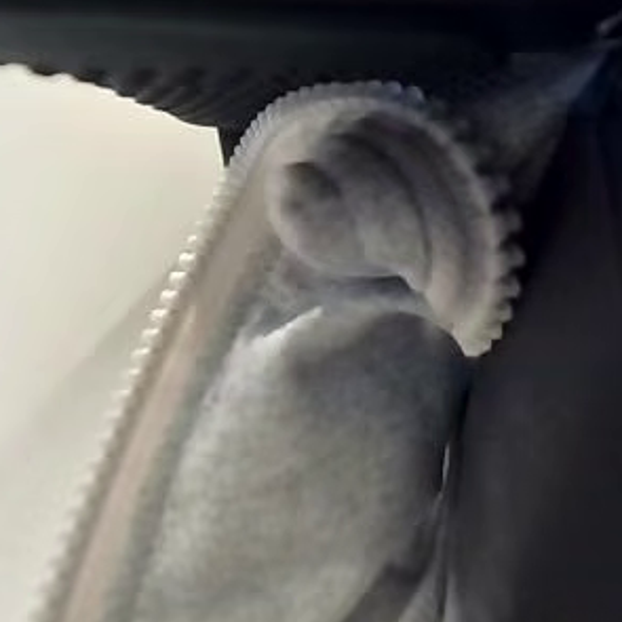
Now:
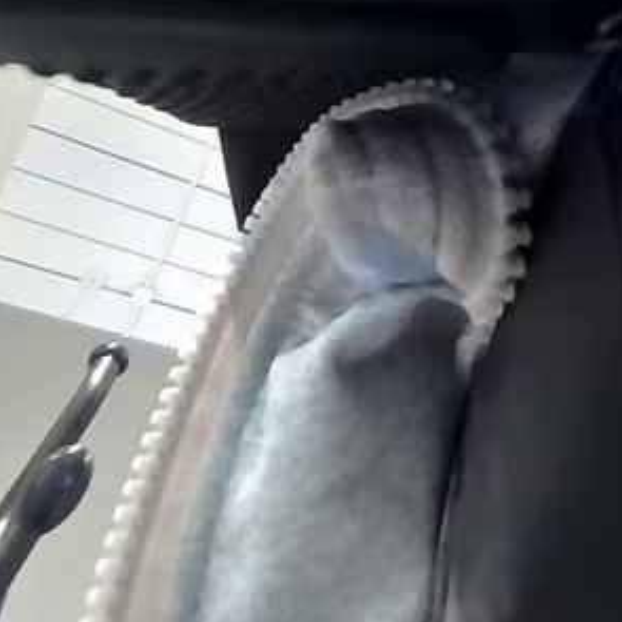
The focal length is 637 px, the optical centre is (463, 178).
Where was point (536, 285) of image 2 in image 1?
on the gripper
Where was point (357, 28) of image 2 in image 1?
on the gripper
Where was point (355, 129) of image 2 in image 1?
moved
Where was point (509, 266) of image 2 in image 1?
moved
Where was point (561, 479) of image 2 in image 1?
on the gripper
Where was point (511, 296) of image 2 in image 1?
on the gripper
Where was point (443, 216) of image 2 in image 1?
moved
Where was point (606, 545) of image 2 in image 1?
on the gripper
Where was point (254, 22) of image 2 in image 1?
on the gripper
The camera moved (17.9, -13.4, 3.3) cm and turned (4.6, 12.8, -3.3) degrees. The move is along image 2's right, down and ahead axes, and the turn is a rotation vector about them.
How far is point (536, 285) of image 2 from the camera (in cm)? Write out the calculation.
Match in image 1: it moves with the camera, so can't triangulate
Estimated depth: about 7.5 cm
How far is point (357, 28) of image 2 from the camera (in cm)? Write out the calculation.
Match in image 1: it moves with the camera, so can't triangulate
Estimated depth: about 6.4 cm
